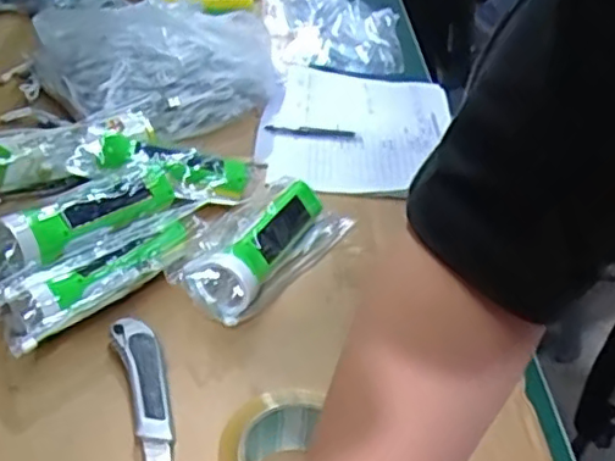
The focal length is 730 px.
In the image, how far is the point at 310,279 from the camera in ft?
2.257

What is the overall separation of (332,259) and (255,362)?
0.513ft

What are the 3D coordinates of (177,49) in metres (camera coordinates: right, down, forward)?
(-0.151, -0.211, 0.847)

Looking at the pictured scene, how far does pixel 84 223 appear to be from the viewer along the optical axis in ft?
2.070

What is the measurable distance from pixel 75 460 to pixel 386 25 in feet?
3.022

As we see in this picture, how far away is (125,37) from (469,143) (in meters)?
0.650

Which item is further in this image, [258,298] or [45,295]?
[258,298]

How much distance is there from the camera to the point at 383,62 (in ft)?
3.705

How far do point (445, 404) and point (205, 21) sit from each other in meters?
0.680

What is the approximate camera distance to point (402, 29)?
4.052ft

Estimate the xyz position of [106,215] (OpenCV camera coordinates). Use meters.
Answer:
(-0.181, -0.014, 0.649)

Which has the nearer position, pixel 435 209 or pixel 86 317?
pixel 435 209

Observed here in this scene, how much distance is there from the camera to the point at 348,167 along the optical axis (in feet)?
2.741

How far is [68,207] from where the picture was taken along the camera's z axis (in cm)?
63.4

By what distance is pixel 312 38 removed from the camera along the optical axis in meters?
1.130

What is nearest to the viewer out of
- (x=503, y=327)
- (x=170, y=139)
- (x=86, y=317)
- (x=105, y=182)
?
(x=503, y=327)

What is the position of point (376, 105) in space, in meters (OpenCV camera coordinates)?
(0.091, -0.165, 0.981)

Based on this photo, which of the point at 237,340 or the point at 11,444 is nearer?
the point at 11,444

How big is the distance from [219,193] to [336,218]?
124 mm

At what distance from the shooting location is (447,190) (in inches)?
12.18

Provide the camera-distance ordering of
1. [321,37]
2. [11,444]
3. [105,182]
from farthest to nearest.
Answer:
[321,37] → [105,182] → [11,444]

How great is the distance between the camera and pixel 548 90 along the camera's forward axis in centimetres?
28.5

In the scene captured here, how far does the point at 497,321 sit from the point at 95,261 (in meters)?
0.413
